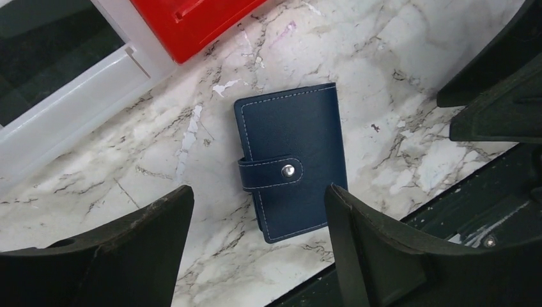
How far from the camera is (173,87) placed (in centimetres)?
18.5

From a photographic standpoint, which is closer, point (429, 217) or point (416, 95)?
point (416, 95)

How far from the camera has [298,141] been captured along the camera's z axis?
0.19 metres

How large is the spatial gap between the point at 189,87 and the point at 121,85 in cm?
5.0

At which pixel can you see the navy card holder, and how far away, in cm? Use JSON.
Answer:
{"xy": [291, 163], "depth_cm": 19.1}

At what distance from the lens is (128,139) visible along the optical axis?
0.601ft

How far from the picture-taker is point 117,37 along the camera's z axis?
0.550ft

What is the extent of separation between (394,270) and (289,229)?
137 mm

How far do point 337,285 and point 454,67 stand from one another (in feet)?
0.73

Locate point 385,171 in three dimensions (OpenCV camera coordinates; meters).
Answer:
(0.098, 0.013, 0.244)

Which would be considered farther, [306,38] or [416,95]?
[416,95]

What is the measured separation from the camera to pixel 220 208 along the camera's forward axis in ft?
0.69

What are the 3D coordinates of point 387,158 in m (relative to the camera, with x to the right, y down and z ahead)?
(0.099, 0.002, 0.242)

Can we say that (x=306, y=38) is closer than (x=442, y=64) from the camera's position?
Yes

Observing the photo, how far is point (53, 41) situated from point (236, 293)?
215 mm

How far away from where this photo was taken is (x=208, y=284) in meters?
0.22

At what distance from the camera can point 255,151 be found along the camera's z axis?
7.33 inches

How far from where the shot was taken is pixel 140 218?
95mm
